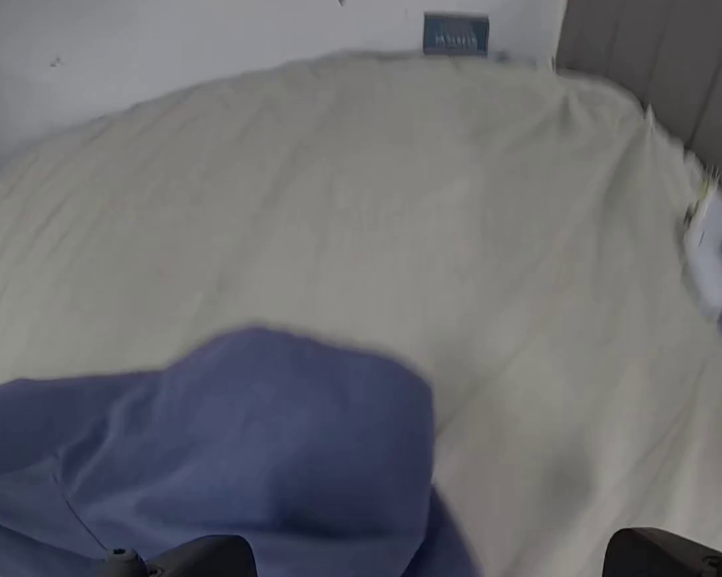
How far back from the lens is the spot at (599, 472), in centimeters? It's 15.9 cm away.
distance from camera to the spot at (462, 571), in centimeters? The spot at (462, 571) sits about 13.6 cm away.
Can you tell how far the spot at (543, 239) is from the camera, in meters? About 0.288 m.
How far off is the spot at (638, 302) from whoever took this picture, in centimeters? Somewhere near 23.5 cm.
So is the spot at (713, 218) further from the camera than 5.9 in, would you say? Yes
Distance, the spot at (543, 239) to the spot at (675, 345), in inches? Roughly 5.4 in.
